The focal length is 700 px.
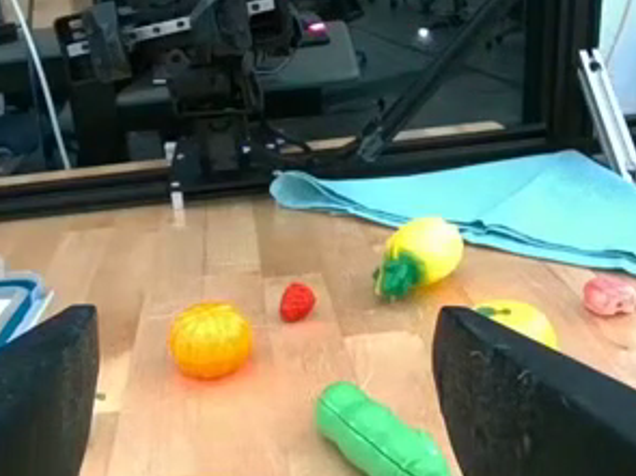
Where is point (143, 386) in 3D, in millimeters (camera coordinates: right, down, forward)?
(-108, 92, 423)

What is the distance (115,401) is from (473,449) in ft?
1.146

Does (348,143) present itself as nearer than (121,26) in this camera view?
No

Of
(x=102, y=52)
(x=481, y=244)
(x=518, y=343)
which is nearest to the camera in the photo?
(x=518, y=343)

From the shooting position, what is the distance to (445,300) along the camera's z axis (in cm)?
50.7

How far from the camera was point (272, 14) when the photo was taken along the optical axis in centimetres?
56.0

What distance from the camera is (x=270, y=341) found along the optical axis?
466 mm

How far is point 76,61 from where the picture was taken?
556mm

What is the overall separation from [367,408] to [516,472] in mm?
270

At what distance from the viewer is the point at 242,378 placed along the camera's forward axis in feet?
1.410

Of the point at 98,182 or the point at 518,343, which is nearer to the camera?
the point at 518,343

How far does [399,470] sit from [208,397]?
0.134 metres

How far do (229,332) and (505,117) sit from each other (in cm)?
64.5

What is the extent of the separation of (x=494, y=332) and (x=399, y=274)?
1.322 feet

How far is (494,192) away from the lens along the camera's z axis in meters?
0.672

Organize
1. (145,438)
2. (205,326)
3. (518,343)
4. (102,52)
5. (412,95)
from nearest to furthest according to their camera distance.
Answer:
(518,343), (145,438), (205,326), (102,52), (412,95)

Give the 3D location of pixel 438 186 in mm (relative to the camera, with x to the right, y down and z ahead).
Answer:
(112, -50, 694)

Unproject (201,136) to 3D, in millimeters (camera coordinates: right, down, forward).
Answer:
(-123, -106, 718)

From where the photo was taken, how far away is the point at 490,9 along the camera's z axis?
705 mm

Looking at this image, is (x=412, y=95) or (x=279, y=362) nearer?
(x=279, y=362)

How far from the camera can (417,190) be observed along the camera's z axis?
2.250ft

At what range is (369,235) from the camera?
618 millimetres

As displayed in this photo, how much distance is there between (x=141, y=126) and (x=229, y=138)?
346 mm
